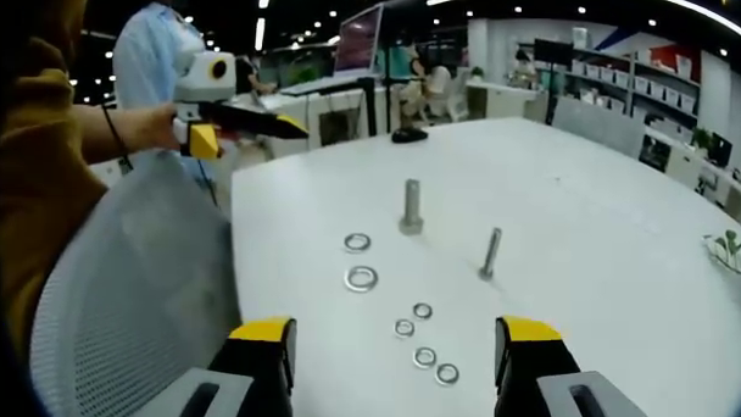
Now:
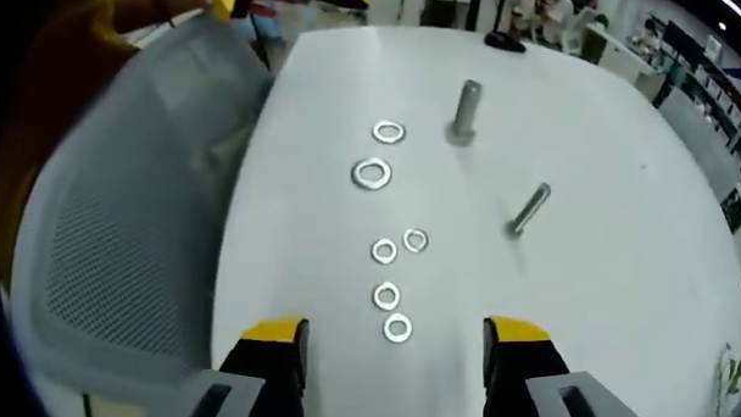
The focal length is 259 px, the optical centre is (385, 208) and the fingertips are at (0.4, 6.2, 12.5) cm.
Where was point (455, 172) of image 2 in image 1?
[421, 254]
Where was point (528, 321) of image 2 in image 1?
[539, 321]
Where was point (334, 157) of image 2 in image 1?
[323, 275]
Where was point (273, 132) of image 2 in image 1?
[255, 267]
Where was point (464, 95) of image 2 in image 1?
[408, 193]
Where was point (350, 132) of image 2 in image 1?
[325, 251]
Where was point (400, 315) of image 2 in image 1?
[441, 365]
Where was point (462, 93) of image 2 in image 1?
[406, 192]
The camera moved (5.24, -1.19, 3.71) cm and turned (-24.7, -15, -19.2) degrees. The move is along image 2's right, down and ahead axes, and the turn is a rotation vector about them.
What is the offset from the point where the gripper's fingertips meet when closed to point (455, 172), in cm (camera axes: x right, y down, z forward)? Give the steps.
Same point in image 1: (421, 254)
Lens distortion: small
Without the rotation = (421, 254) rotated by (24.7, 15, 19.2) degrees = (495, 164)
Shift in x = 495 - 455 = 40 px
Pixels from centre = 495 - 385 = 110 px
Depth = (focal length × move right - pixels from centre × move ahead) / shift = (259 × 5.24 - 110 × 3.71) / 40 = (1357.16 - 408.1) / 40 = 949.06 / 40 = 23.7 cm
Right of the camera ≈ 6.7 cm
Down from the camera ≈ -3.5 cm
From the fingertips = (right, down, depth) - fingertips = (6.7, -3.5, 23.7) - (0.4, 6.2, 12.5) = (6.3, -9.7, 11.2) cm
Is that point where the fingertips would close? no
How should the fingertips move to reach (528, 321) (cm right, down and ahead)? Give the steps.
Same point in image 1: (539, 321)
Lens distortion: too large to triangulate
Depth by eye ≈ 15.3 cm
Right of the camera ≈ 10.3 cm
Down from the camera ≈ 8.1 cm
From the fingertips = (right, down, depth) - fingertips = (10.3, 8.1, 15.3) - (0.4, 6.2, 12.5) = (9.9, 1.9, 2.8) cm
Is that point where the fingertips would close? no
